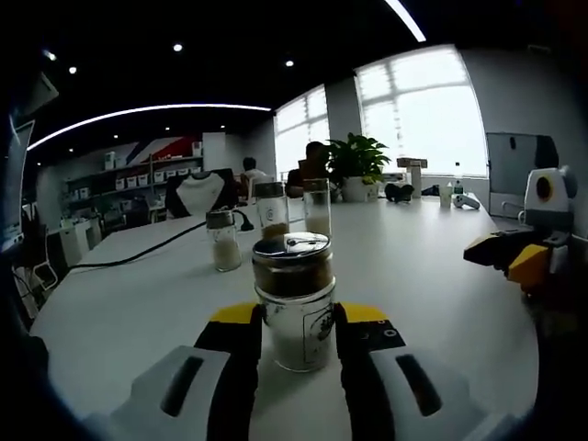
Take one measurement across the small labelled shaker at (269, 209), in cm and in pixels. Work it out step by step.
Actual size ≈ 5.0 cm
Edge pixels: (258, 211), (287, 206)
Size in the image = √((287 - 258)² + (211 - 206)²) = 29 px
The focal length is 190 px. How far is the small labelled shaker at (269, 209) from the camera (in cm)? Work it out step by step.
Depth = focal length · actual size / size in the image = 190 · 5.0 / 29 = 32.8 cm
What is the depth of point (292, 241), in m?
0.11
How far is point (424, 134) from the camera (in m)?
1.85
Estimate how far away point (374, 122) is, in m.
2.35
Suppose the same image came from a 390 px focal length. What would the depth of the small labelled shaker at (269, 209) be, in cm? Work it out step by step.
Depth = focal length · actual size / size in the image = 390 · 5.0 / 29 = 67.2 cm
